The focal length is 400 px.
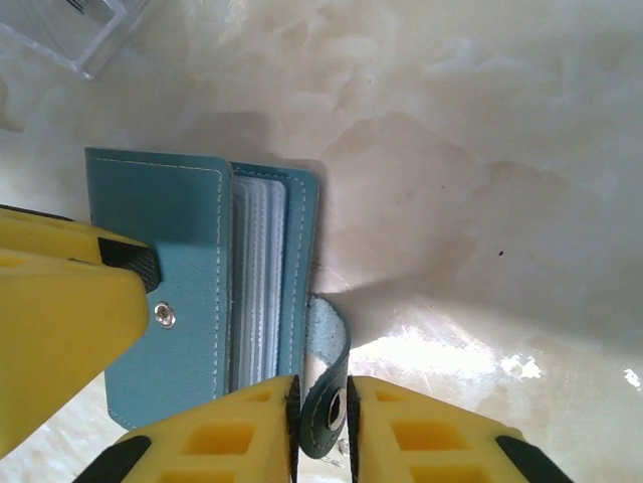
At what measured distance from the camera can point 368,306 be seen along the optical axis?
4.97 inches

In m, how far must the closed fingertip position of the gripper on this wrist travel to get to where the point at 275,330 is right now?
0.040

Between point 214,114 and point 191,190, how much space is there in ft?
0.106

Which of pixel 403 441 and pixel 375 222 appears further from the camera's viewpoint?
pixel 375 222

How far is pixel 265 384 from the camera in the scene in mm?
84

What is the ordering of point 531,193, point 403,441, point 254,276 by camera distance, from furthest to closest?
1. point 254,276
2. point 531,193
3. point 403,441

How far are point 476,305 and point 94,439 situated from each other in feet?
0.662

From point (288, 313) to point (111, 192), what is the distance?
72 millimetres

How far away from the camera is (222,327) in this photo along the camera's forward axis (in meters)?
0.121

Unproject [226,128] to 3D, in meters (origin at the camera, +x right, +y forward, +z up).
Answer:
(-0.032, 0.131, 0.039)

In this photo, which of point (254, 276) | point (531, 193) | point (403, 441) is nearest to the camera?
point (403, 441)

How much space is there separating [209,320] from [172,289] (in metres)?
0.017

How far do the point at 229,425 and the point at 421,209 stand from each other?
75 millimetres

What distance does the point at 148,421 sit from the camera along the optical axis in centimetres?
14.9

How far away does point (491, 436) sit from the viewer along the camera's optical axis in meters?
0.063

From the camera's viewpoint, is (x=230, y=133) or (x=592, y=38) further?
(x=230, y=133)

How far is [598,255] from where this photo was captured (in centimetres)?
9.9

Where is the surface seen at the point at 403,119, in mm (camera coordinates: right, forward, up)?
(23, 109, 35)

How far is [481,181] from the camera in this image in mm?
105

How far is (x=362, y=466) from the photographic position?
6.7 centimetres

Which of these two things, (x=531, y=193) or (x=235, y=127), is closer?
(x=531, y=193)

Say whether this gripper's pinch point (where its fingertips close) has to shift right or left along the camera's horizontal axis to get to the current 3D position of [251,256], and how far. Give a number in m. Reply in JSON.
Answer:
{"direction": "left", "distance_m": 0.022}

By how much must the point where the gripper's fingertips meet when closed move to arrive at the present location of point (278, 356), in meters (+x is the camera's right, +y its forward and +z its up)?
(-0.015, 0.039, -0.002)

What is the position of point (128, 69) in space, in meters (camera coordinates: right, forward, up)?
(-0.069, 0.140, 0.063)

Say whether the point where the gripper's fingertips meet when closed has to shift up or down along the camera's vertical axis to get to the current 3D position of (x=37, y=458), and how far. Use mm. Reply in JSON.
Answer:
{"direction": "down", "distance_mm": 88}

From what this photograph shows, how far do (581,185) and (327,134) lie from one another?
69mm

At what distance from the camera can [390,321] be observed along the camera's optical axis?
124 mm
